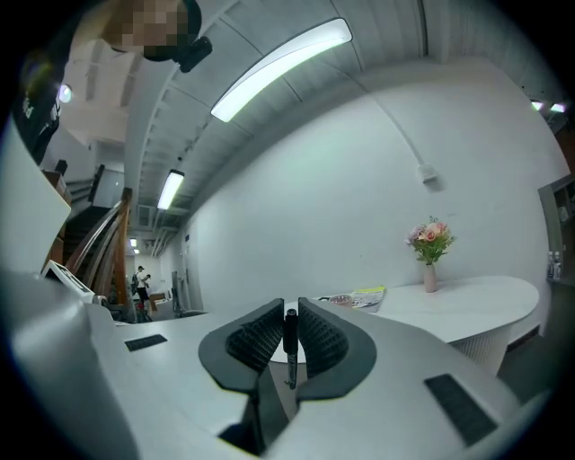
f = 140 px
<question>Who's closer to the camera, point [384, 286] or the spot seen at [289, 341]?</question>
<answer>the spot seen at [289, 341]</answer>
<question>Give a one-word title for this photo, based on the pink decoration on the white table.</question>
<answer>Bouquet</answer>
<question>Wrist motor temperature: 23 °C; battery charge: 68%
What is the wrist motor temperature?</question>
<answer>23 °C</answer>
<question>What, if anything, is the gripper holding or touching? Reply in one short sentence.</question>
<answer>The gripper doesn't appear to be holding any object.</answer>
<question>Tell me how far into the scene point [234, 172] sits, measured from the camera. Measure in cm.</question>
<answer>~168.8 centimeters</answer>
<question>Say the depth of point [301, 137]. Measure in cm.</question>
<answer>~113.4 centimeters</answer>
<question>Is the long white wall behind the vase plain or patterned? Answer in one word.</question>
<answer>Plain</answer>
